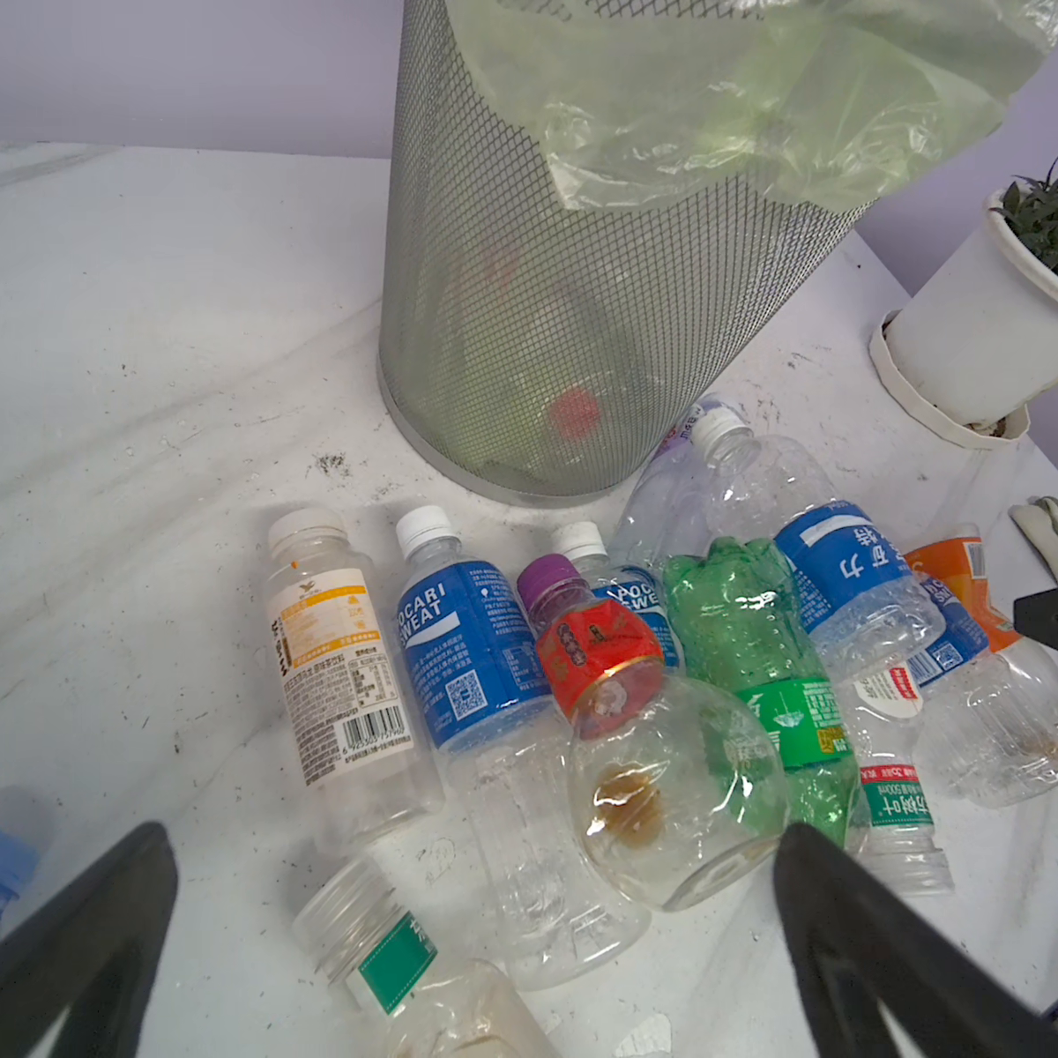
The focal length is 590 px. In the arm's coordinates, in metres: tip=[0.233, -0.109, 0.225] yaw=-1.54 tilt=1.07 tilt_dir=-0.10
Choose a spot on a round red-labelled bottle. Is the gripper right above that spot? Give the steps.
Round red-labelled bottle: at (657, 778)
Where the gripper would land: (367, 912)
Error right in the picture ≈ 0.102 m
Error up in the picture ≈ 0.039 m
Picture right, in the arm's axes = (cos(yaw), sin(yaw)) = (cos(-1.54), sin(-1.54)) = (0.031, -1.000)
Picture up, in the arm's axes = (-sin(yaw), cos(yaw)) = (1.000, 0.031)
Move = error right × picture right + error up × picture up = 0.102 × (0.031, -1.000) + 0.039 × (1.000, 0.031) = (0.042, -0.101) m
New position = tip + move = (0.233, -0.109) + (0.042, -0.101) = (0.275, -0.210) m
Length of the move = √(0.042² + (-0.101)²) = 0.109 m
Lined up (within 0.02 m)? 0.109 ≥ 0.02, so no
